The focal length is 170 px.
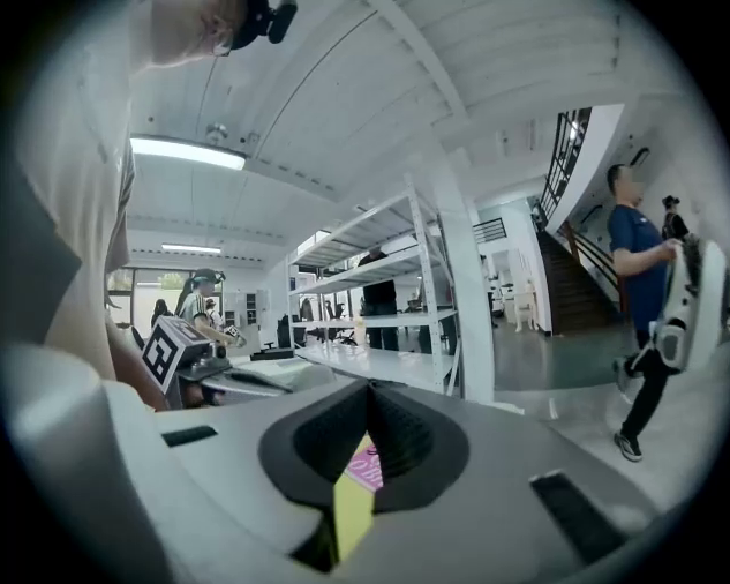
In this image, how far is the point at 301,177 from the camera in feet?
6.589

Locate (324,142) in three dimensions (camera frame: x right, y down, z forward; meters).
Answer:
(-0.452, -1.639, 1.533)

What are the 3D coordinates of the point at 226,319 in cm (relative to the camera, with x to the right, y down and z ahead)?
(-374.2, 74.6, 398.5)

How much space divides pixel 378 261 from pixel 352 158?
1.561m

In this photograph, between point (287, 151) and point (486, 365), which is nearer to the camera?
point (486, 365)

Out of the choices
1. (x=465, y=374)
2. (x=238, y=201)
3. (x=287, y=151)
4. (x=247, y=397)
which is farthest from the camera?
(x=238, y=201)

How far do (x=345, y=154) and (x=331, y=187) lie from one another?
2.158ft

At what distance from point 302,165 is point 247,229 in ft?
6.676

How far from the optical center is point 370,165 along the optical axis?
195.8 cm

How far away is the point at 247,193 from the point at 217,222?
110.6cm

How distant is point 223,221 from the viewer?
2539mm

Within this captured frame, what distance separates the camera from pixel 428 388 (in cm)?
96.7

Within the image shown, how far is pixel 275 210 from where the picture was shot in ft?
8.698

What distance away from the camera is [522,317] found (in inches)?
109.02

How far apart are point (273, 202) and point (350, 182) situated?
127.0cm

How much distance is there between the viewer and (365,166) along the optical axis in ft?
6.542

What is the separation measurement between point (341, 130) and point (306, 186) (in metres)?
0.898

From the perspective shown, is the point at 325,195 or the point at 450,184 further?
the point at 325,195

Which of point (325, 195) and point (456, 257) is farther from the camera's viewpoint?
point (325, 195)

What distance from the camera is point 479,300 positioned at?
117.3 cm

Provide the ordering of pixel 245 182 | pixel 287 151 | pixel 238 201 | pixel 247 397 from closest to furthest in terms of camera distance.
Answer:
1. pixel 247 397
2. pixel 287 151
3. pixel 245 182
4. pixel 238 201

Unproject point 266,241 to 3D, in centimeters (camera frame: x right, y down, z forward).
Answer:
(-219.3, -111.3, 351.9)

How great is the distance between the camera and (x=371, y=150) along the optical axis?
172.4 centimetres
